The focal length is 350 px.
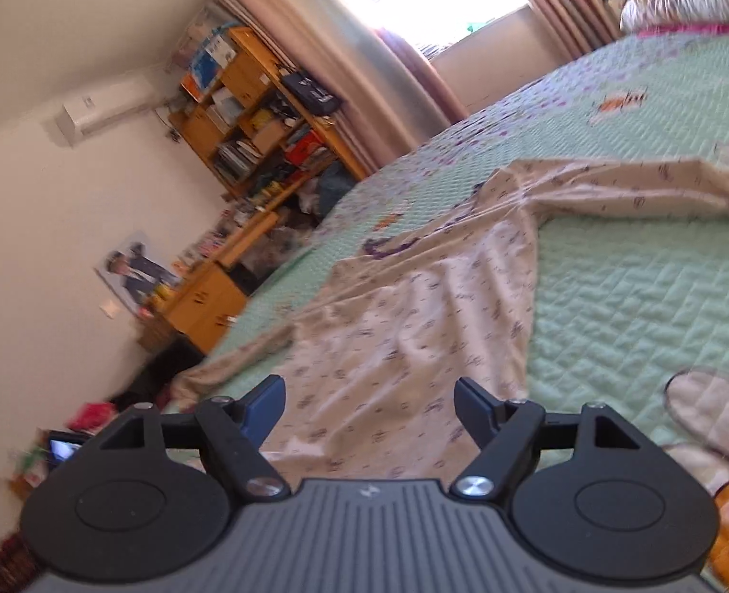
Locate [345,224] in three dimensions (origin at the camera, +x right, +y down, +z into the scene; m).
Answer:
(-0.064, -0.245, 1.197)

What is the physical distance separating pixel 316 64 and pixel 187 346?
2029 mm

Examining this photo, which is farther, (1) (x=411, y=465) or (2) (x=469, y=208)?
(2) (x=469, y=208)

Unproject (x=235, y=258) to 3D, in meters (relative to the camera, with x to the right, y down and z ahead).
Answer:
(-0.709, -0.208, 1.871)

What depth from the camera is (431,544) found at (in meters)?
0.04

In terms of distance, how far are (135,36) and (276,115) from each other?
141.5 centimetres

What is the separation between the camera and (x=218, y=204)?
2582 millimetres

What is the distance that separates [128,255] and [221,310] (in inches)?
32.88

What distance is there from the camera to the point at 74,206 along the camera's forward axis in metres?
1.65

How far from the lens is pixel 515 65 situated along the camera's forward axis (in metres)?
1.85

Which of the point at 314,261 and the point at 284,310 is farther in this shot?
the point at 314,261

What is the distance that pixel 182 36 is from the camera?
221.5cm

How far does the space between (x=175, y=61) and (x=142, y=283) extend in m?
2.15

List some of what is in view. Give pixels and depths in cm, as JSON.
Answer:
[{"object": "green quilted bed", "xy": [633, 296], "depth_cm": 20.1}, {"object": "cream garment", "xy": [418, 319], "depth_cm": 35.6}]

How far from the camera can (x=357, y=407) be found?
31.2cm

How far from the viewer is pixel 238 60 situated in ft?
6.48

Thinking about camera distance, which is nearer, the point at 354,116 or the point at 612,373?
the point at 612,373

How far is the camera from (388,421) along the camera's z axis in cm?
27.3
